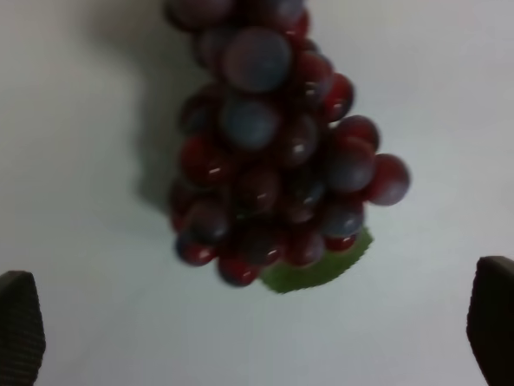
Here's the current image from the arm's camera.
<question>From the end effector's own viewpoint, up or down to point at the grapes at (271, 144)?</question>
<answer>up</answer>
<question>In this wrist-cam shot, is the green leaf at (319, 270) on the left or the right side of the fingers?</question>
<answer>right</answer>
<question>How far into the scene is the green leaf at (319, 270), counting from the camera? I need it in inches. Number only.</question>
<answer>9</answer>
